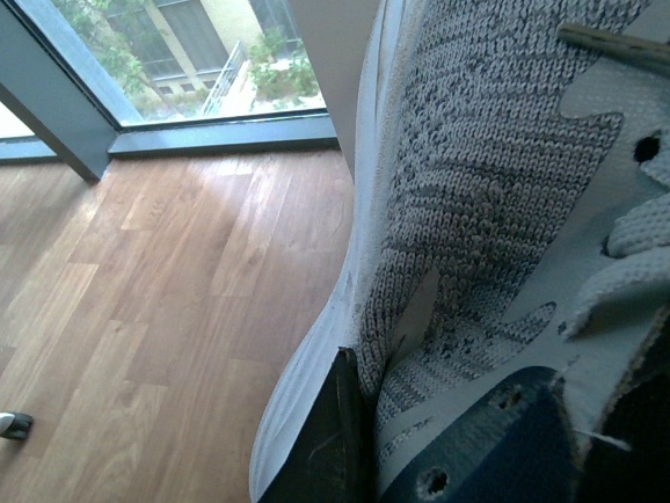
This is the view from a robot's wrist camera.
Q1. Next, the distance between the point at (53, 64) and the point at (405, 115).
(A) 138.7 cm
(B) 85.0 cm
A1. A

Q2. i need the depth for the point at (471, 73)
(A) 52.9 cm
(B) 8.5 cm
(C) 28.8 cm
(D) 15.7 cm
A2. B

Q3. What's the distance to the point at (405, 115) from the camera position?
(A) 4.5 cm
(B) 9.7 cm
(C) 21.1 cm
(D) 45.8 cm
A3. B

